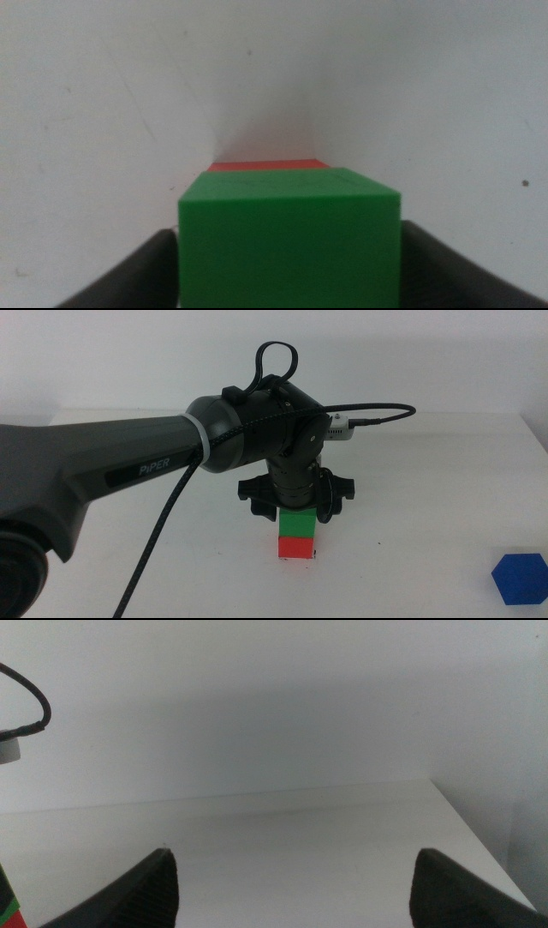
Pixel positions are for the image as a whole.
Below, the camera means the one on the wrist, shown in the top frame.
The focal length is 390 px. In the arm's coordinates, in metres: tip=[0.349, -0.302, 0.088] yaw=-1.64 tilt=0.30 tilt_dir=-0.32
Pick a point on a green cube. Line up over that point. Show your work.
Green cube: pixel (290, 235)
Where the gripper would land: (290, 249)
Gap right in the picture: about -0.003 m
Gap up in the picture: about 0.014 m
Picture right, in the arm's axes = (cos(yaw), sin(yaw)) = (cos(-1.64), sin(-1.64)) = (-0.069, -0.998)
Picture up, in the arm's axes = (-sin(yaw), cos(yaw)) = (0.998, -0.069)
Move = gap right * picture right + gap up * picture up = -0.003 * (-0.069, -0.998) + 0.014 * (0.998, -0.069) = (0.014, 0.002) m
Target = tip + move = (0.349, -0.302) + (0.014, 0.002) = (0.363, -0.300) m
Length of the move = sqrt(0.014^2 + 0.002^2) = 0.014 m
Already lined up (within 0.02 m)? 0.014 < 0.02, so yes
